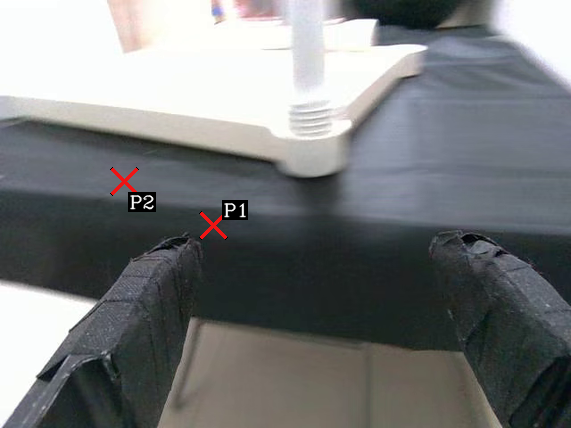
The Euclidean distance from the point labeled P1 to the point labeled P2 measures 3.6 in.
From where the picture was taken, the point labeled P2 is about 11.5 in away.
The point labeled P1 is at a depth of 10.1 in.
